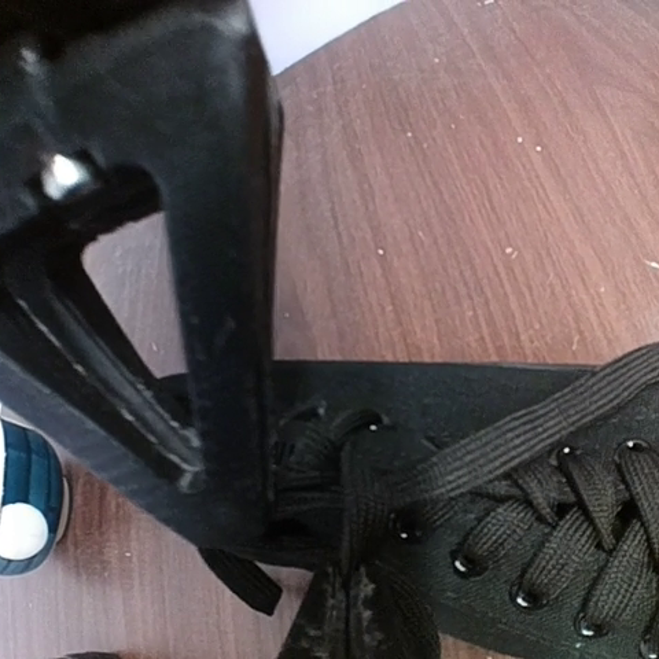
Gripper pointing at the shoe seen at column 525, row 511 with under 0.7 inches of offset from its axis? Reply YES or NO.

NO

